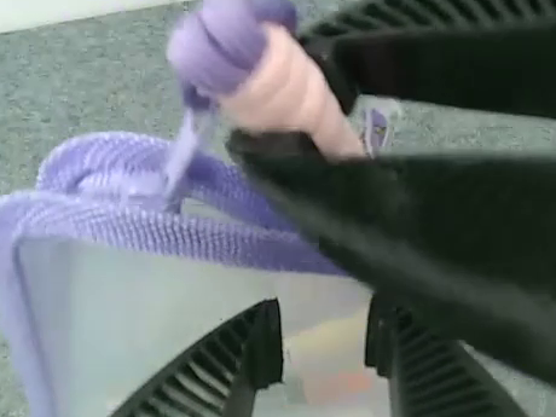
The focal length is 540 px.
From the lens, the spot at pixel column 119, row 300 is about 30 centimetres away.
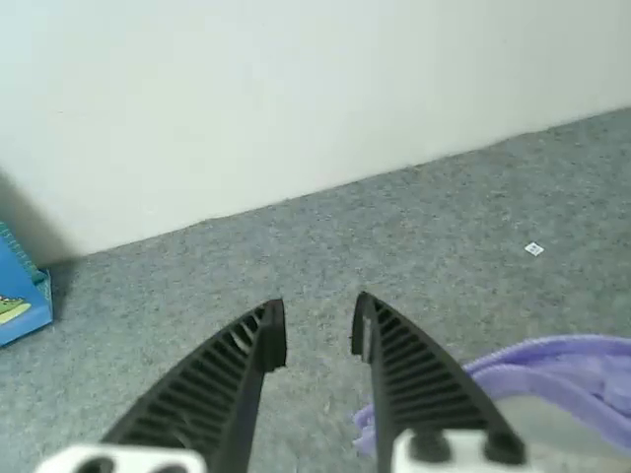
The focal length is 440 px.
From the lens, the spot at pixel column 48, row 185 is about 52 centimetres away.
